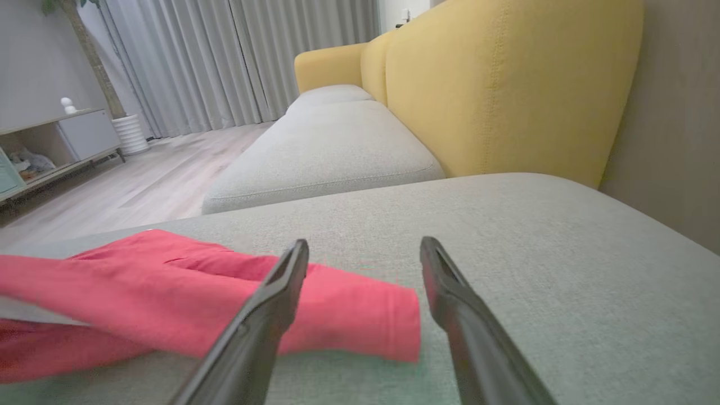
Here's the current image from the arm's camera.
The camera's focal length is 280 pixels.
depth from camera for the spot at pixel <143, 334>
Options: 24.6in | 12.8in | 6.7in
6.7in

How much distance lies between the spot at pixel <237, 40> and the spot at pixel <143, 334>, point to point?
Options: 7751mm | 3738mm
3738mm

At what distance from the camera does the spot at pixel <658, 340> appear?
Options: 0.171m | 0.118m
0.171m

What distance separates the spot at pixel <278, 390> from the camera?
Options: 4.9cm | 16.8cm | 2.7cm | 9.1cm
16.8cm

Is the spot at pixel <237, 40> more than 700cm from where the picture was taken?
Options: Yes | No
No

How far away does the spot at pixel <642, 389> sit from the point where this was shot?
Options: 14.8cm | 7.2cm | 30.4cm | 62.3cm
14.8cm

